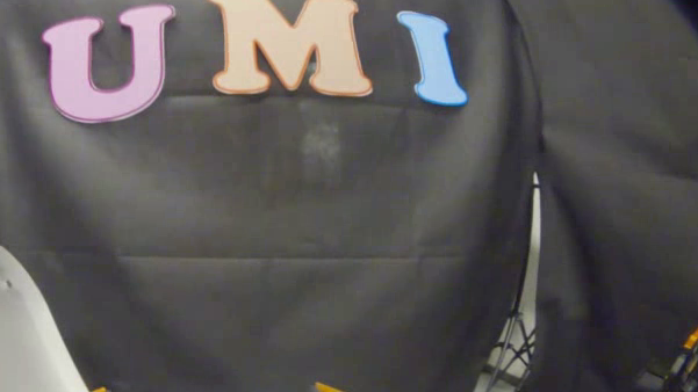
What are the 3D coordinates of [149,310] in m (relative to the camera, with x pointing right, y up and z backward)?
(-0.391, -0.262, -0.650)

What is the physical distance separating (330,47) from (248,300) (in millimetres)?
660

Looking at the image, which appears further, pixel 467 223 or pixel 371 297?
pixel 467 223

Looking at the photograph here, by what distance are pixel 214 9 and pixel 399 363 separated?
101.3cm

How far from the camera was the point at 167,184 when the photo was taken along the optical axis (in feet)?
2.255

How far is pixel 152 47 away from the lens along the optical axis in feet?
2.245

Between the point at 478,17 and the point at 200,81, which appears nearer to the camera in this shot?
the point at 200,81

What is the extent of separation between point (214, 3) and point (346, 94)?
37.3 cm

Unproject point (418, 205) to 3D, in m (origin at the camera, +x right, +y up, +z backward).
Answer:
(0.160, -0.018, -0.858)

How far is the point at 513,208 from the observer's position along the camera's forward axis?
98.2cm

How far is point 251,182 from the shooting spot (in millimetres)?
744

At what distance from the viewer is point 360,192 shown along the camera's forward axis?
2.683 ft

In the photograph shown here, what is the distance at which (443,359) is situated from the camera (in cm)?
88.6

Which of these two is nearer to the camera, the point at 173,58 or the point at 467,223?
the point at 173,58

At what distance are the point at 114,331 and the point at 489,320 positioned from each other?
968mm

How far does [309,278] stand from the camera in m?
0.759

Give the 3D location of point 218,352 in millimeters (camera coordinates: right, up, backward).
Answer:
(-254, -373, -688)

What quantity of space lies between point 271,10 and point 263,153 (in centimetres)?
38.4

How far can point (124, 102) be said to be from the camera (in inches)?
26.40

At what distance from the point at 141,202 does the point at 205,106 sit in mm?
263

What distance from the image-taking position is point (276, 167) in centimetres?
76.4
